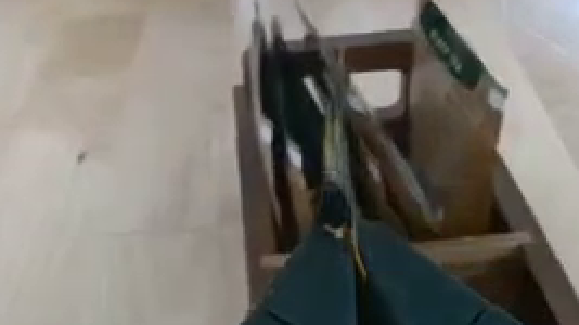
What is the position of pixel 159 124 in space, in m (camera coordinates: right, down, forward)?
(-0.057, -0.017, 0.308)

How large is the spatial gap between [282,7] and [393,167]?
21.3 cm

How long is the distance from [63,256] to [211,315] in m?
0.061

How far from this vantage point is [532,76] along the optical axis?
0.328m

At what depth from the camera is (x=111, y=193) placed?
27.4cm

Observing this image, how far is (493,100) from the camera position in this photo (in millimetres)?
173

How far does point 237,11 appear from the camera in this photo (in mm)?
382

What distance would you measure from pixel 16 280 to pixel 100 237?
3.2 cm

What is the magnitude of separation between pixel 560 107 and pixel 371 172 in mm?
153

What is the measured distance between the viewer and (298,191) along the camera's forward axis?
0.173m

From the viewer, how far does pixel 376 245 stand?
0.312 feet

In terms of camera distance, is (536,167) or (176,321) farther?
(536,167)

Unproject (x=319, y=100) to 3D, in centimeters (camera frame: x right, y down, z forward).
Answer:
(0.8, -1.6, 17.9)

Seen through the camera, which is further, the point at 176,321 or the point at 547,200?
the point at 547,200

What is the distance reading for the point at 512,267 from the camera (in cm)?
18.7

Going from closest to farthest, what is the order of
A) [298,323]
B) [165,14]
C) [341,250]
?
[298,323]
[341,250]
[165,14]

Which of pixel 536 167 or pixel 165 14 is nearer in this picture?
pixel 536 167

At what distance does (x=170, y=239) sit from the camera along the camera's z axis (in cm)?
25.5

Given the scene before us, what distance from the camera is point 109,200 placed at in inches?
10.69

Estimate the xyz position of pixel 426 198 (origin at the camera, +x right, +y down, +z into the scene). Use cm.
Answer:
(3.8, 1.0, 19.8)

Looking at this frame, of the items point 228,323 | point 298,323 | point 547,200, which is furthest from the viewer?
point 547,200

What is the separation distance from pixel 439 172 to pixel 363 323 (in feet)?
0.389

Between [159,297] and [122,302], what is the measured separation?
12mm
